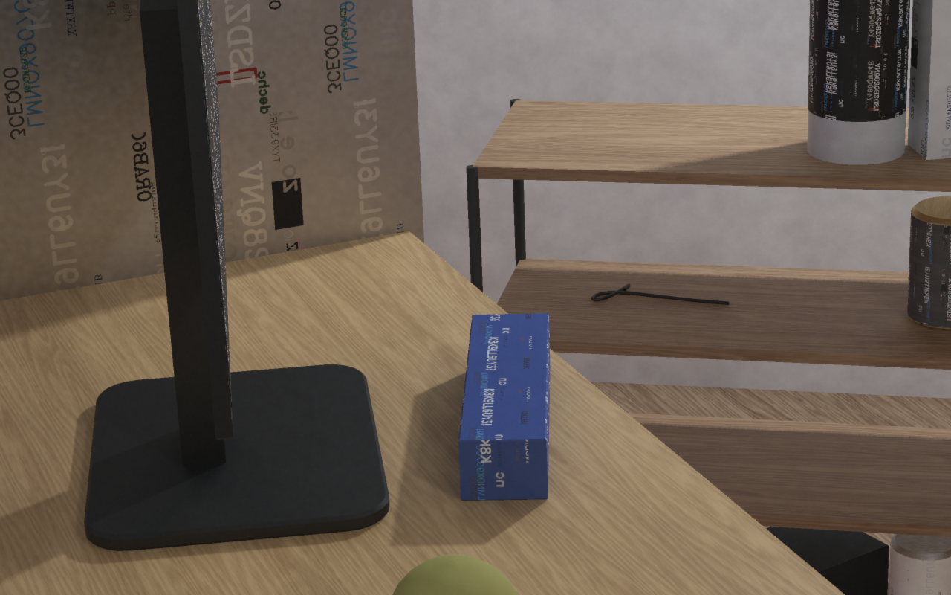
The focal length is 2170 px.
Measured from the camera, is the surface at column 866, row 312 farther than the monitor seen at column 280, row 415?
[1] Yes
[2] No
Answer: 1
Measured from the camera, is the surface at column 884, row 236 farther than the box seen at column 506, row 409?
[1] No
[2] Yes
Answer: 2
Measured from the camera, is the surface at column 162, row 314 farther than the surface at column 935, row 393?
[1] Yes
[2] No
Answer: 2
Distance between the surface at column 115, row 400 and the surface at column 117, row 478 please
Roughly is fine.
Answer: 0.1 metres
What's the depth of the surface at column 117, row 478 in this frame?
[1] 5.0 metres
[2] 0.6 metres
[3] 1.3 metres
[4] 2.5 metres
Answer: 3
